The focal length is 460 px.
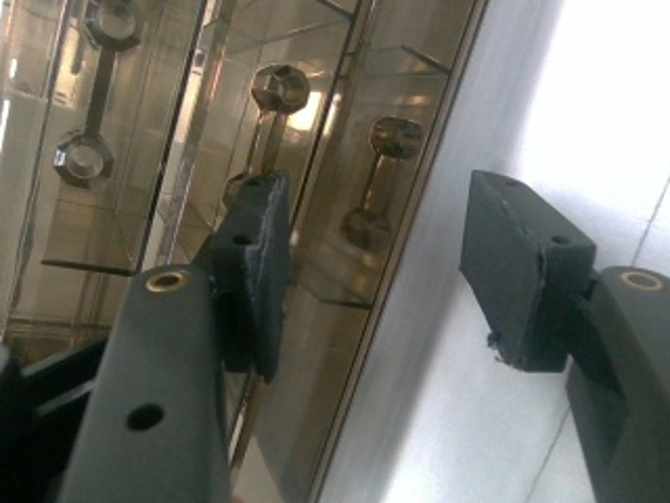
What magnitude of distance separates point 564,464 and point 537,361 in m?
0.028

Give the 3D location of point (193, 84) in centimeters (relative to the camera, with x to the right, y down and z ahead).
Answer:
(-2.9, -3.4, 9.4)

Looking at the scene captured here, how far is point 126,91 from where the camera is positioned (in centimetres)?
8.8

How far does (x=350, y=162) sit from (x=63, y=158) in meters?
0.063

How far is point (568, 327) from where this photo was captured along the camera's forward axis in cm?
7.2

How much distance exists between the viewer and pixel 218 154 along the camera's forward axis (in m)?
0.101

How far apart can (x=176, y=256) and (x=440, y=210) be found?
70mm

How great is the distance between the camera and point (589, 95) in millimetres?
94

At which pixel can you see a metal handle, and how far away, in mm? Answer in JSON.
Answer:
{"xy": [382, 175], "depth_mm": 120}

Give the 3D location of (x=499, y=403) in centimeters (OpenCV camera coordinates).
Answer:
(3.7, 3.4, 10.1)

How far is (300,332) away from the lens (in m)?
0.126

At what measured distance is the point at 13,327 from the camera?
0.094 metres

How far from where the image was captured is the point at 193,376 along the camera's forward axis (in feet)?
0.180

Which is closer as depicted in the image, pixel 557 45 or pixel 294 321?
pixel 557 45

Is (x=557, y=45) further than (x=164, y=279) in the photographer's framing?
Yes

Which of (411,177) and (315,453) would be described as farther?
(315,453)

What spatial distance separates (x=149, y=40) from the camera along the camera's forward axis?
0.087 m

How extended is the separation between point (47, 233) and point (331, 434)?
0.328 feet
